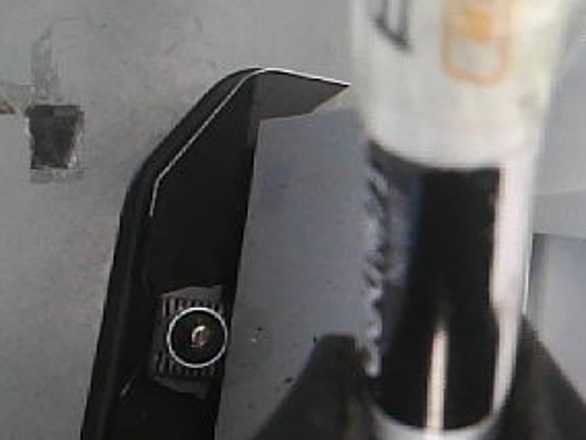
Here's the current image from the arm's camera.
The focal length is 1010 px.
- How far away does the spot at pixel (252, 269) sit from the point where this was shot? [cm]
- I'd say 84.7 cm.
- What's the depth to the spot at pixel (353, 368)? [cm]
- 10.6 cm.
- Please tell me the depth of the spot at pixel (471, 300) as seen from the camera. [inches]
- About 3.5 in from the camera.
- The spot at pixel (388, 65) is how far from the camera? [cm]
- Depth: 7.2 cm.
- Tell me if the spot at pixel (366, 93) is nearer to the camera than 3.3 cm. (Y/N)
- N
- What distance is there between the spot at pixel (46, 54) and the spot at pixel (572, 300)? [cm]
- Around 68.6 cm, point to point.
